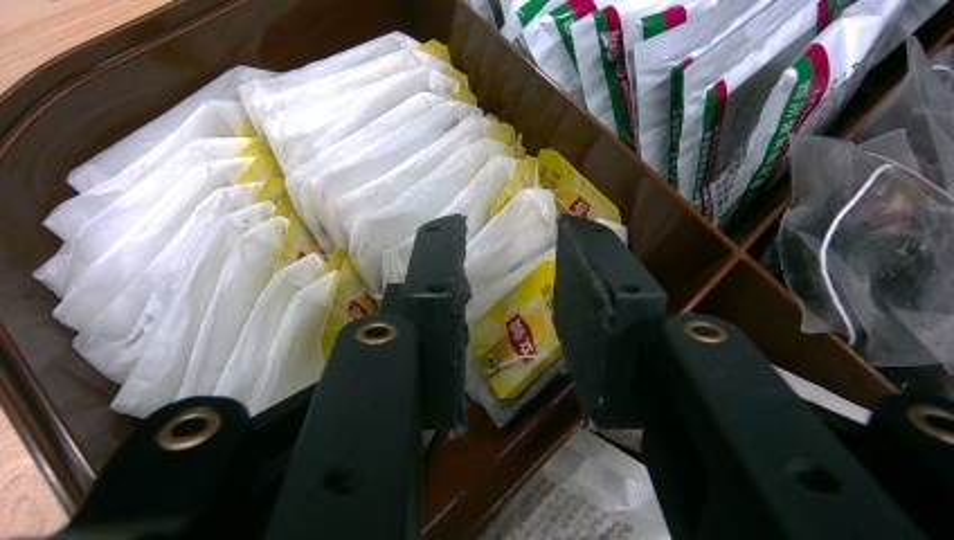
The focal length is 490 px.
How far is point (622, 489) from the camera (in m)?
0.104
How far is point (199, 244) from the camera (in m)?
0.113
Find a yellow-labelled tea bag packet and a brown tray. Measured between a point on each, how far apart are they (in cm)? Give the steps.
Yellow-labelled tea bag packet: at (514, 343), depth ≈ 12.4 cm
Brown tray: at (93, 95), depth ≈ 10.9 cm
Offset in the image plane ≈ 11.2 cm
Depth offset = 12.4 − 10.9 = 1.5 cm
Distance = √(offset in the image plane² + depth offset²) = √(11.2² + 1.5²) = 11.3 cm
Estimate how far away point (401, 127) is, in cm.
13.1
